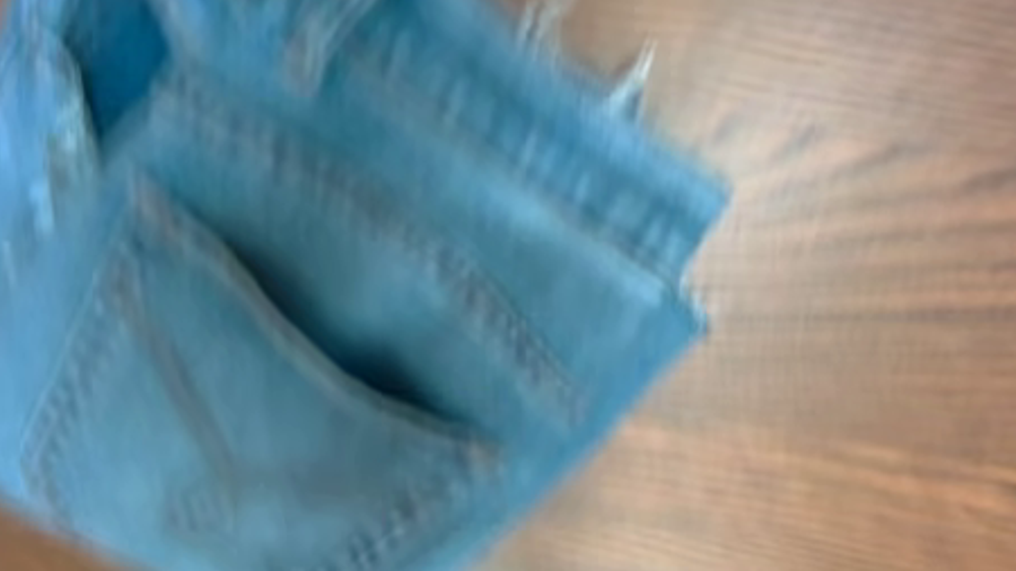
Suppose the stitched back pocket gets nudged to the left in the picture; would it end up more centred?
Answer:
no
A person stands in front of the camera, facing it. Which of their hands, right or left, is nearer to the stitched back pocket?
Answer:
right
